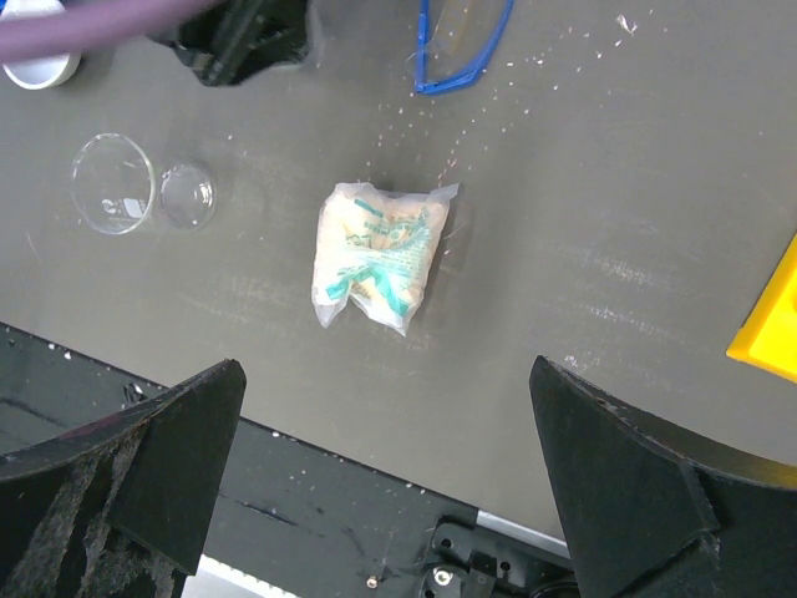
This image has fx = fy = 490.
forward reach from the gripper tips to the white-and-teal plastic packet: 13.8 centimeters
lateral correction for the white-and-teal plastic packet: 0.8 centimeters left
